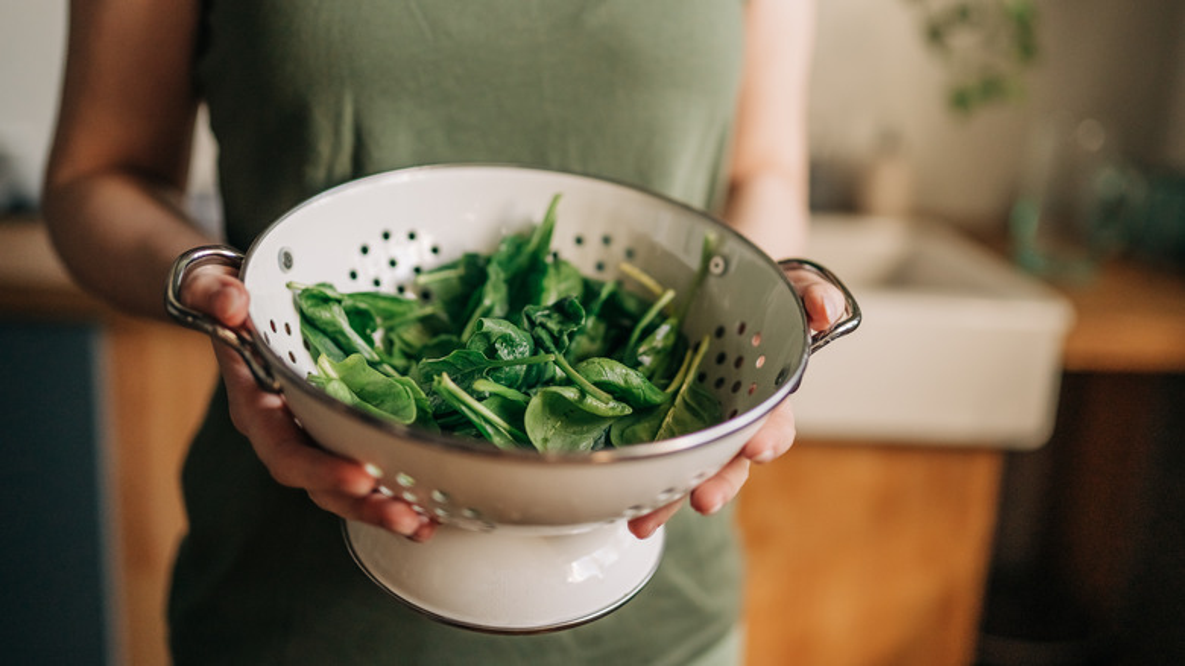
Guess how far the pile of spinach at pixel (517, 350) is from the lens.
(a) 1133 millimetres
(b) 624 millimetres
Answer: b
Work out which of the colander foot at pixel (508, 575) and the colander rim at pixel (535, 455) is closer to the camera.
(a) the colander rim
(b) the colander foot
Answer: a
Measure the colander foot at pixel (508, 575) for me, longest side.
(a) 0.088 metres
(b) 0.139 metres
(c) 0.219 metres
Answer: b
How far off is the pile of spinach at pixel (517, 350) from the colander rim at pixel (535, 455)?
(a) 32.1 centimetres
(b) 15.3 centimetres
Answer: b
